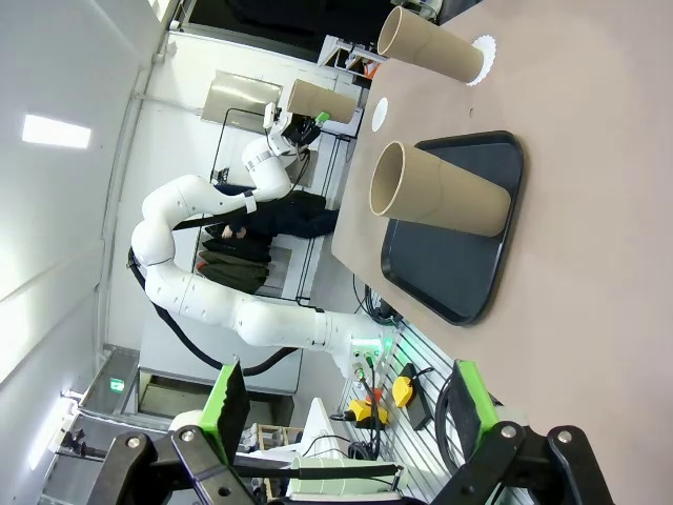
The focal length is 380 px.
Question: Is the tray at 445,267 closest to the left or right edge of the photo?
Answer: right

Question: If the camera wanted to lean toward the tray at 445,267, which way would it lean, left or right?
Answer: right

